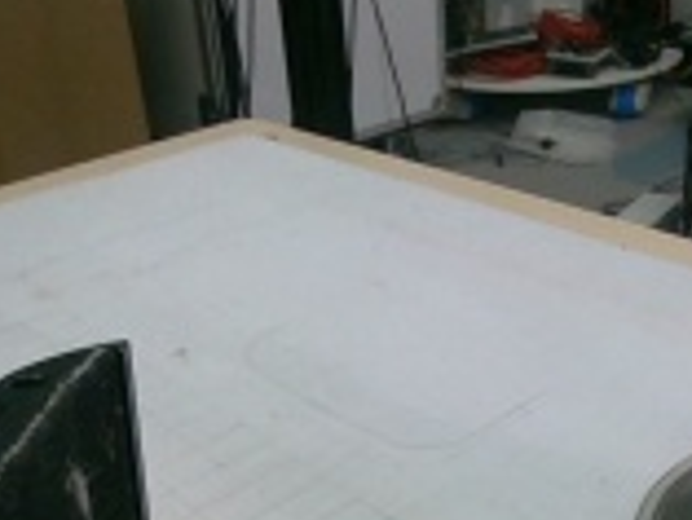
Q1. Looking at this photo, is point (403,204) or point (169,451) farther from where the picture was taken?
A1. point (403,204)

Q2. which of point (288,464) and point (37,403) does the camera see from farther away
A2. point (288,464)

Q3. Which is nearer to the camera, would you say: point (412,381) or point (416,72)?
A3. point (412,381)

Q4. depth from camera for point (641,103)
(in m) No need to be exact. Leave out the unit.
A4. 3.00

Q5. If you measured straight from point (169,451) to point (641,103) with a ruler, what would you get (m)? No need to be exact. Leave out the unit.
A5. 2.84

